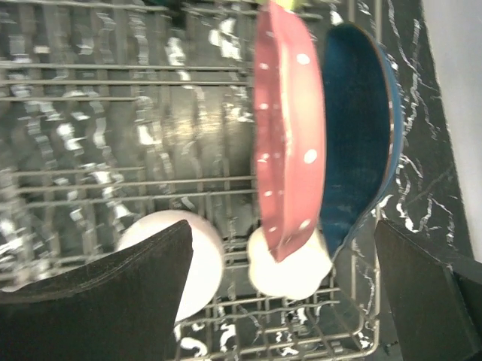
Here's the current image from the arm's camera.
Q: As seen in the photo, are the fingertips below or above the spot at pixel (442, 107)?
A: The fingertips appear below the spot at pixel (442, 107) in the photo.
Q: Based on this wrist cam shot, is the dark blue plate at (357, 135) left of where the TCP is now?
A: no
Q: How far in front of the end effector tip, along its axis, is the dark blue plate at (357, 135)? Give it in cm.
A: 11.9 cm.
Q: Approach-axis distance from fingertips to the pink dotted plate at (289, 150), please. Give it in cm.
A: About 4.1 cm, forward only.
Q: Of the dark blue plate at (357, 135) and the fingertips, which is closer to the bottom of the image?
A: The fingertips are closer to the bottom edge than the dark blue plate at (357, 135).
